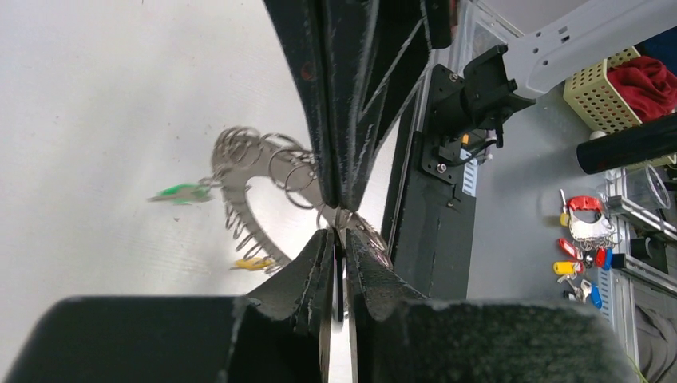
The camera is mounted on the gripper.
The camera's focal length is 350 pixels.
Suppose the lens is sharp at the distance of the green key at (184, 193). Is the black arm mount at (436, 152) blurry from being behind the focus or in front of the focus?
behind the focus
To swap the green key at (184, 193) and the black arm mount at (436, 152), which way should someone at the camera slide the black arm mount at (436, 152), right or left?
left
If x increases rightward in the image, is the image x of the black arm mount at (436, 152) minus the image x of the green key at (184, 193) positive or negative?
positive
